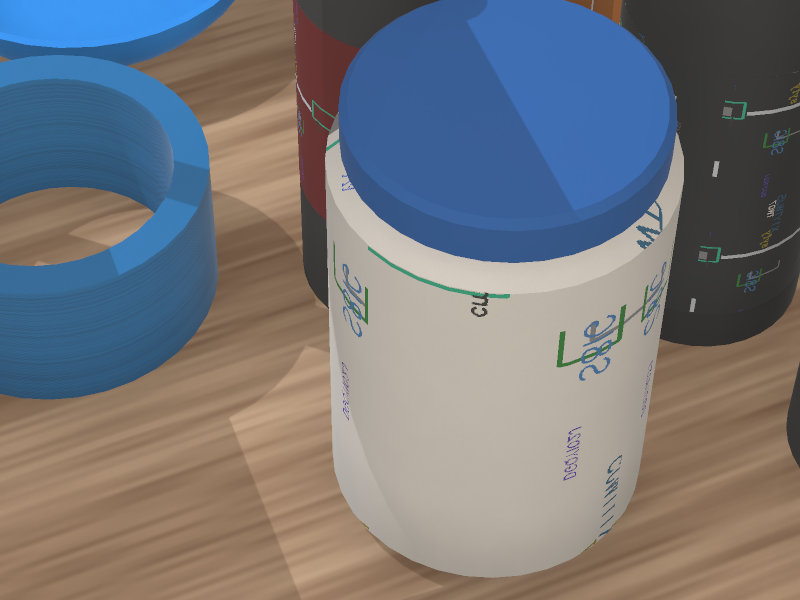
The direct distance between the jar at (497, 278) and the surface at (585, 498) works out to 10 cm.
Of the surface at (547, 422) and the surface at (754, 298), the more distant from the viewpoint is the surface at (754, 298).
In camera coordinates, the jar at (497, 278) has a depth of 51 cm.
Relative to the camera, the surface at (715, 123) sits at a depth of 60 cm.
